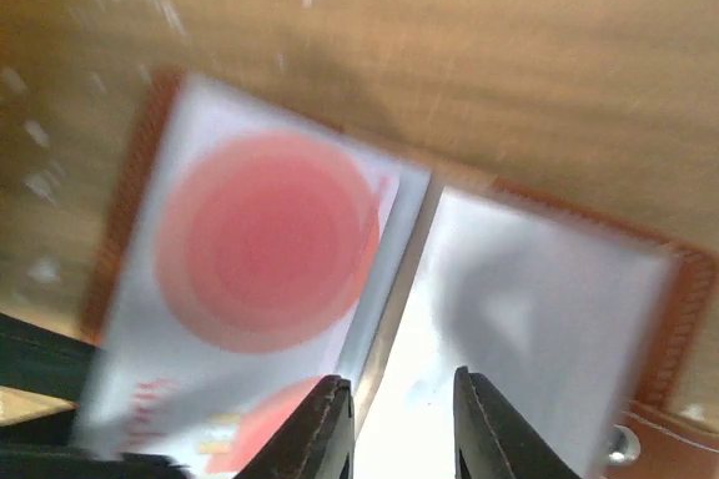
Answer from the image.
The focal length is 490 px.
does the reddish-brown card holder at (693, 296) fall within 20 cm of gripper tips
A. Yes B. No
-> A
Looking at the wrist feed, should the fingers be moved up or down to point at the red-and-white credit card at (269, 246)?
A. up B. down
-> A
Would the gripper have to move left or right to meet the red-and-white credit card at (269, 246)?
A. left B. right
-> A
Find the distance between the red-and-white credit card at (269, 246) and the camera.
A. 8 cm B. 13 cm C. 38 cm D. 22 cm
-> B
